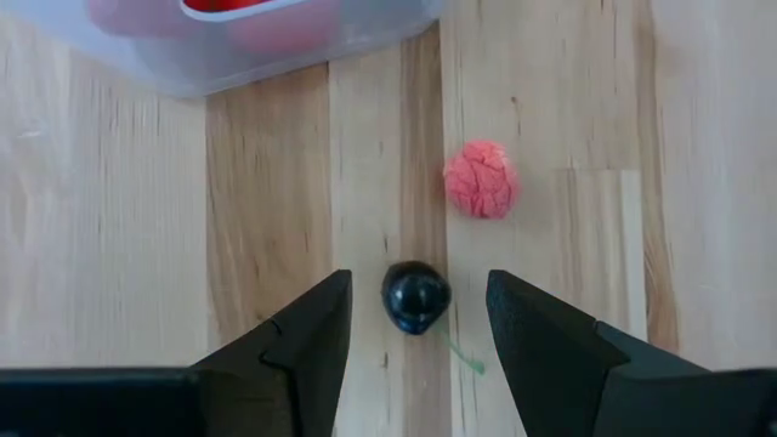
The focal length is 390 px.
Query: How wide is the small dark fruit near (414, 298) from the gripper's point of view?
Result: 2.5 cm
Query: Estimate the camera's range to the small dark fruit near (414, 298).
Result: 13.2 cm
